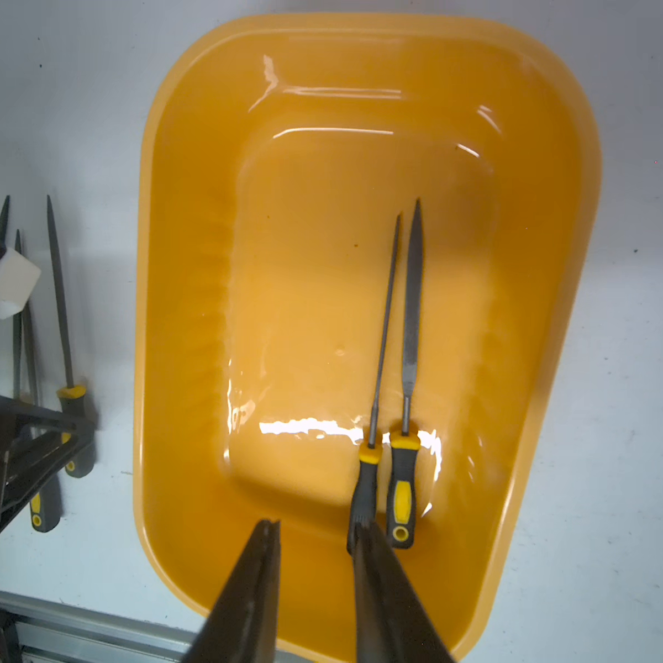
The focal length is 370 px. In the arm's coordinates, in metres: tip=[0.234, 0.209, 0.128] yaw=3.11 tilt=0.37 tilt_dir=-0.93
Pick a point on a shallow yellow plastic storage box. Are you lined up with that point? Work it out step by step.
Shallow yellow plastic storage box: at (149, 288)
Going straight down, the gripper lands at: (361, 386)
Offset right in the picture ≈ -0.091 m
Offset up in the picture ≈ 0.054 m
Picture right, in the arm's axes = (cos(yaw), sin(yaw)) = (cos(3.11), sin(3.11)) = (-1.000, 0.032)
Picture up, in the arm's axes = (-sin(yaw), cos(yaw)) = (-0.032, -1.000)
Move = offset right * picture right + offset up * picture up = -0.091 * (-1.000, 0.032) + 0.054 * (-0.032, -1.000) = (0.089, -0.057) m
Target = tip + move = (0.234, 0.209) + (0.089, -0.057) = (0.323, 0.152) m
Distance to move = sqrt(0.089^2 + (-0.057)^2) = 0.106 m
Lined up (within 0.02 m)? 0.106 >= 0.02, so no
